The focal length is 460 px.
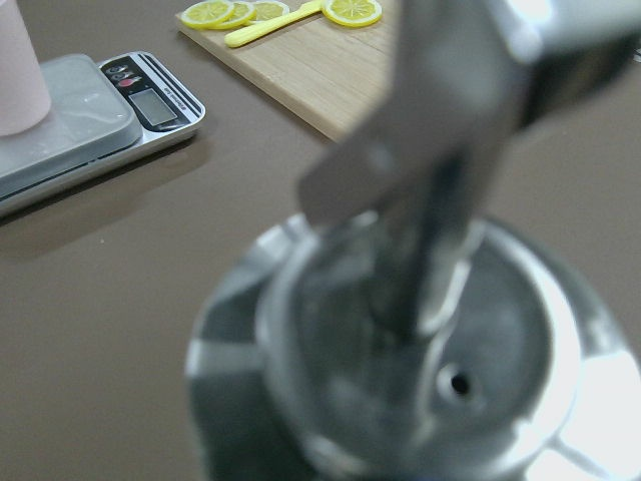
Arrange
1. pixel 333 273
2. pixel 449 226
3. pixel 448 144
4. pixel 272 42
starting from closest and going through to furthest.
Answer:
pixel 448 144, pixel 449 226, pixel 333 273, pixel 272 42

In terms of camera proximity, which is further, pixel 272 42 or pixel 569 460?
pixel 272 42

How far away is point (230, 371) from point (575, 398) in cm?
9.9

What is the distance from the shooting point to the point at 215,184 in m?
0.348

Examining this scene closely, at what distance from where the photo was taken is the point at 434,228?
0.102 metres

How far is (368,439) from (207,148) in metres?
0.305

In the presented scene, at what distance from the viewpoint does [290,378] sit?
0.129 meters

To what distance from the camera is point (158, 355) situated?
0.258 m

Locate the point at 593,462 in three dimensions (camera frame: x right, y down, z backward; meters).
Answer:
(0.072, 0.059, -0.121)

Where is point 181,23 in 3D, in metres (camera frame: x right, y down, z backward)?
(-0.149, -0.230, -0.494)

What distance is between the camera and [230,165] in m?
0.362

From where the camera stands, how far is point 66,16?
554 mm

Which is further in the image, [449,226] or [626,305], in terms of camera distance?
[626,305]

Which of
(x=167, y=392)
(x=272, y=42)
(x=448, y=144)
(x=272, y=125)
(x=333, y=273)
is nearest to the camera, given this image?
(x=448, y=144)

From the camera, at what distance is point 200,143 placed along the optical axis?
0.381 meters

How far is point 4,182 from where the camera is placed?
12.17 inches

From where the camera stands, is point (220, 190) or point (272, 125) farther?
point (272, 125)

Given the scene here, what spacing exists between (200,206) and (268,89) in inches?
5.70

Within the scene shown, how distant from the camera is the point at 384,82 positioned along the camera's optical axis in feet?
1.322

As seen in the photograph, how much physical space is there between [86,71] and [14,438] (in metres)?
0.292

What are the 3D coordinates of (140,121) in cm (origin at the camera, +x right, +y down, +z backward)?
(-14.3, -9.3, -36.7)

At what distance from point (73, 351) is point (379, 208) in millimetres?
230

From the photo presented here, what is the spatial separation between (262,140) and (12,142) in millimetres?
179
